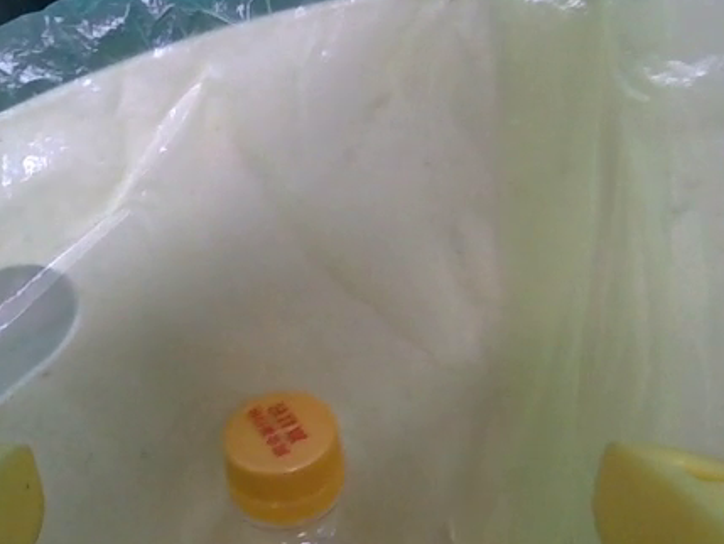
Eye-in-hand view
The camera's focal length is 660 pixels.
Operator: Depth of the surface at (340, 125) minus depth of the surface at (95, 75) in m?
Robot: 0.024 m
Operator: Depth of the surface at (409, 203) minus depth of the surface at (86, 156) in m?
Robot: 0.031 m
Operator: Now find how far the surface at (110, 5) is from the surface at (86, 156). I need it in m.
Robot: 0.028 m
Operator: Camera distance of the surface at (118, 166) in m?
Robot: 0.125 m
Operator: Would you say the surface at (149, 156) sits under 0.2 m away from the camera?
Robot: yes
Operator: If I'm looking through this camera, how far away is the surface at (110, 5) in m?
Robot: 0.107 m
